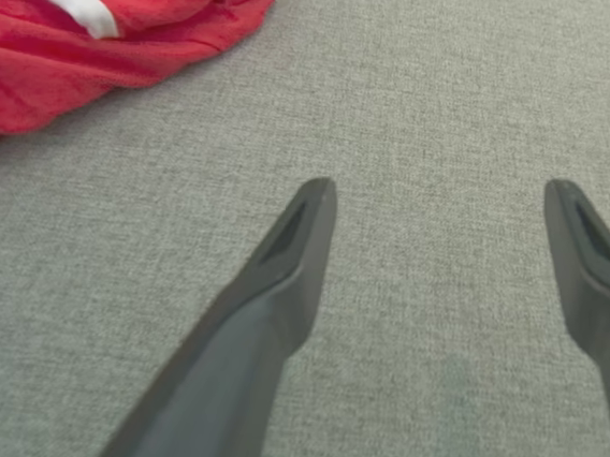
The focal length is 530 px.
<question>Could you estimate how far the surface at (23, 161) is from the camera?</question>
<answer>Roughly 17.7 centimetres.</answer>
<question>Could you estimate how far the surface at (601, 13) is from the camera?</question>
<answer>Roughly 23.5 centimetres.</answer>
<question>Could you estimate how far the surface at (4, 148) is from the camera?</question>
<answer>Roughly 17.9 centimetres.</answer>
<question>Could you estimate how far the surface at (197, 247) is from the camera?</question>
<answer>Roughly 16.2 centimetres.</answer>
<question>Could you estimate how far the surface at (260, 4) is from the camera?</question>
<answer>Roughly 21.0 centimetres.</answer>
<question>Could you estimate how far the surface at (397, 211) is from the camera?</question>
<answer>Roughly 16.7 centimetres.</answer>
